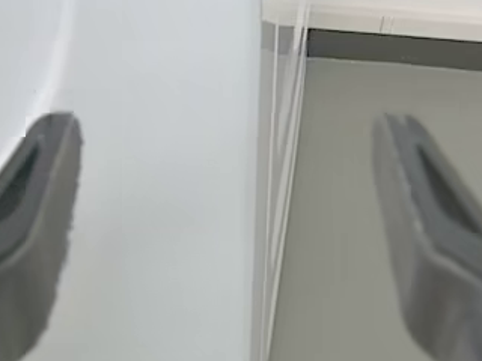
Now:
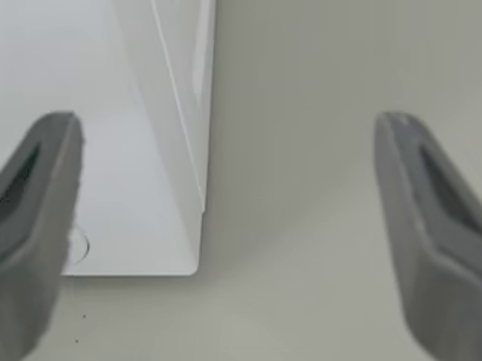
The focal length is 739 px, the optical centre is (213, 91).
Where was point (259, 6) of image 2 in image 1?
[323, 257]
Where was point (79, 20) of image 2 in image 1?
[226, 295]
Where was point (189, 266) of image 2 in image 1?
out of view
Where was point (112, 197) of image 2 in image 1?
out of view
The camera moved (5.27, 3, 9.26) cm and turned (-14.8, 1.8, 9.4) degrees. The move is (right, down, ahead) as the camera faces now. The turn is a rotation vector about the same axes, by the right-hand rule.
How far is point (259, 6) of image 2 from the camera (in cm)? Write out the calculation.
Same point in image 1: (323, 257)
Lens distortion: small
Without the rotation = (323, 257) rotated by (14.8, -1.8, -9.4) degrees = (307, 46)
Disparity in x = 307 - 259 = 48 px
Pixels from centre = 307 - 213 = 94 px
Depth = (focal length · move right - pixels from centre · move ahead) / disparity = (739 · 5.27 - 94 · 9.26) / 48 = (3894.53 - 870.44) / 48 = 3024.09 / 48 = 63.0 cm
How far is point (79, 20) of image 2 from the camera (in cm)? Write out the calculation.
Same point in image 1: (226, 295)
Lens distortion: small
Without the rotation = (226, 295) rotated by (14.8, -1.8, -9.4) degrees = (219, 97)
Disparity in x = 219 - 79 = 140 px
Pixels from centre = 219 - 213 = 6 px
Depth = (focal length · move right - pixels from centre · move ahead) / disparity = (739 · 5.27 - 6 · 9.26) / 140 = (3894.53 - 55.56) / 140 = 3838.97 / 140 = 27.4 cm
